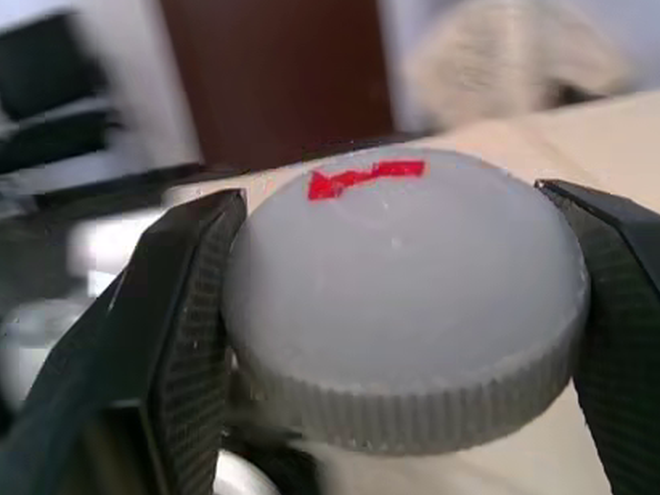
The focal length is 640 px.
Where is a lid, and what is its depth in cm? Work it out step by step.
Pixel: (403, 299)
Edges: (226, 287), (586, 316)
Span in the image = √((586 - 226)² + (316 - 287)²) = 361 px
True span ≈ 4.6 cm
Distance from the camera = focal length × true span / span in the image = 640 × 4.6 / 361 = 8.2 cm
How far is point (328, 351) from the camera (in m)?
0.073
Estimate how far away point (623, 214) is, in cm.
8.1
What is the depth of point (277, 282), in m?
0.081
